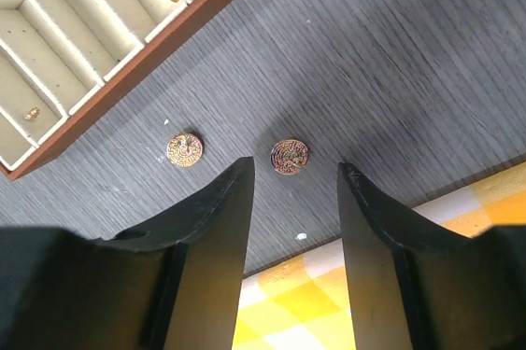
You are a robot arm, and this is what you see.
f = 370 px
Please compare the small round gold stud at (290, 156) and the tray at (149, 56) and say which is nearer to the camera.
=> The tray
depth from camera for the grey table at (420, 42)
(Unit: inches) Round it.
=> 5 in
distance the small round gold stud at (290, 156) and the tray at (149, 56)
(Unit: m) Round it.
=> 0.07 m
